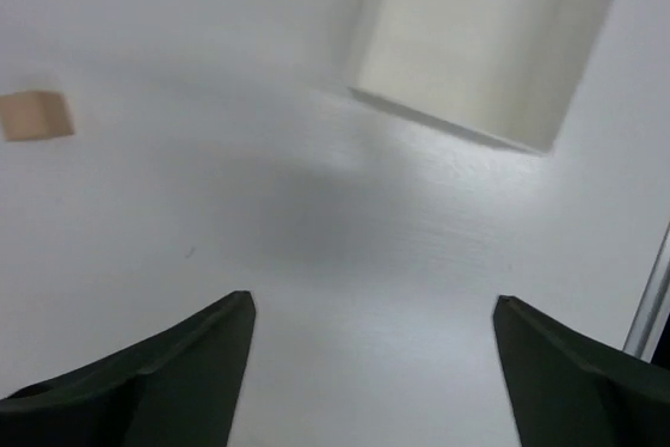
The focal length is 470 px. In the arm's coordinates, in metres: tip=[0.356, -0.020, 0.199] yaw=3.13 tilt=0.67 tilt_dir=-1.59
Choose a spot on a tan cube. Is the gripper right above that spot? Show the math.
Tan cube: at (34, 115)
Where the gripper would land: (370, 217)
Gap right in the image ≈ -0.226 m
Gap up in the image ≈ 0.076 m
Image right, in the arm's axes = (cos(yaw), sin(yaw)) = (cos(3.13), sin(3.13)) = (-1.000, 0.012)
Image up, in the arm's axes = (-sin(yaw), cos(yaw)) = (-0.012, -1.000)
Move = gap right × image right + gap up × image up = -0.226 × (-1.000, 0.012) + 0.076 × (-0.012, -1.000) = (0.225, -0.079) m
Target = tip + move = (0.356, -0.020) + (0.225, -0.079) = (0.581, -0.099) m
Distance to move = √(0.225² + (-0.079)²) = 0.238 m
Lined up (within 0.02 m)? 0.238 ≥ 0.02, so no
